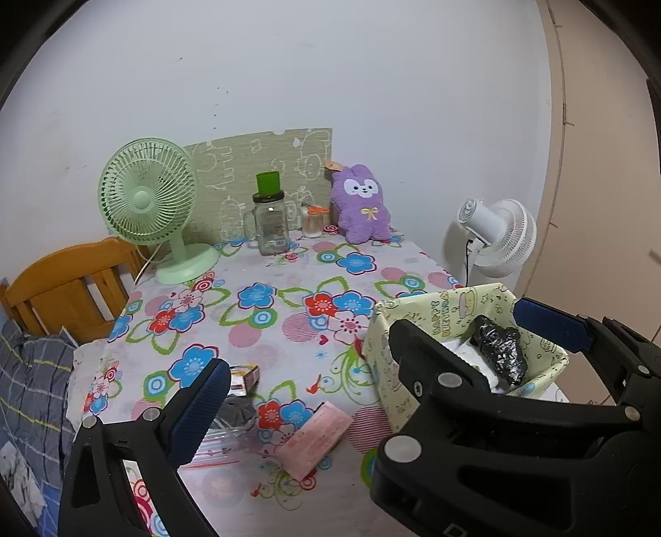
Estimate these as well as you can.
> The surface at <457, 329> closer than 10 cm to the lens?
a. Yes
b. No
b
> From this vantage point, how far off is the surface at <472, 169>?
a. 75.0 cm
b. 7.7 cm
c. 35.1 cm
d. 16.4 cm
a
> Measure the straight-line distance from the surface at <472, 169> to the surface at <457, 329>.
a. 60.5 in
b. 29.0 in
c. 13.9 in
b
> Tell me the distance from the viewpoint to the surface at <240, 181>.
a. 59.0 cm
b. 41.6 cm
a
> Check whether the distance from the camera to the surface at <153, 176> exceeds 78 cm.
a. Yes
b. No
b
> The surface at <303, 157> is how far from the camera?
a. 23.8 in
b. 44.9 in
a
